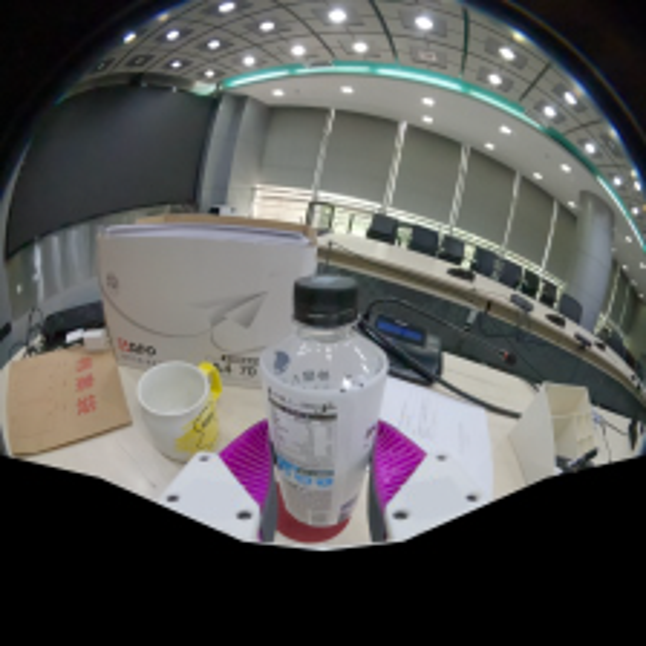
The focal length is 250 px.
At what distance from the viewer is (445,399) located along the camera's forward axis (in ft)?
1.342

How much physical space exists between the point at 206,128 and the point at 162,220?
454.2 cm

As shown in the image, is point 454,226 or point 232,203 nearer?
point 232,203

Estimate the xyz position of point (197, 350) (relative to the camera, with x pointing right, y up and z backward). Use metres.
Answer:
(-0.174, -0.039, -0.313)

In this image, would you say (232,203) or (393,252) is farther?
(232,203)

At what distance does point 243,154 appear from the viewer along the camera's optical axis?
372.9 cm

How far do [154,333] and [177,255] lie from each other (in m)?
0.123

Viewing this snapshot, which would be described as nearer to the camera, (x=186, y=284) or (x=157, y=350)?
(x=186, y=284)

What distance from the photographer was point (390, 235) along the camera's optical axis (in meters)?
4.110

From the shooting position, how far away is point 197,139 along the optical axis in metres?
3.044

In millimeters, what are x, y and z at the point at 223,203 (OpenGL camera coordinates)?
(-1793, 2099, -3861)

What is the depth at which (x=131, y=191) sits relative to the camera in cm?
232.4

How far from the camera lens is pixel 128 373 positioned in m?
0.307

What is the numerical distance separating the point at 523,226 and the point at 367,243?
4678 millimetres

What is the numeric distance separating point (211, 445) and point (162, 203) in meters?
4.224

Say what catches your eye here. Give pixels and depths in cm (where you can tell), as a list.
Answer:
- clear plastic water bottle (321, 390)
- large white box (197, 289): 27.1 cm
- white cup (177, 408)
- table (506, 451): 29.5 cm

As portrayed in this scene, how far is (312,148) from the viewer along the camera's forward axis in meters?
4.190

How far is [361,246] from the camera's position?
1830 millimetres
